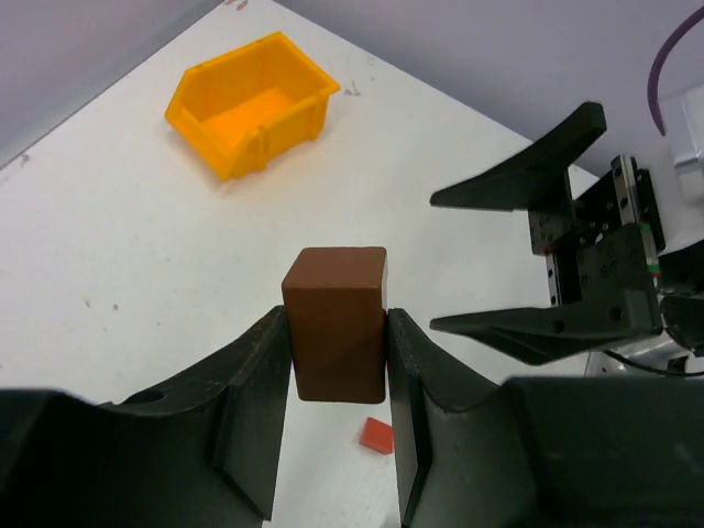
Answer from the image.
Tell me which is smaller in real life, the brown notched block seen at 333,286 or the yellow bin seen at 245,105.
brown notched block
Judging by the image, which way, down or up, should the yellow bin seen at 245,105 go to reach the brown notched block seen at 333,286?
down
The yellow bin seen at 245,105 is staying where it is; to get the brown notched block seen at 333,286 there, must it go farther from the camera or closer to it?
farther
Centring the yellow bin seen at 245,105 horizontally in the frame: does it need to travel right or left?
right
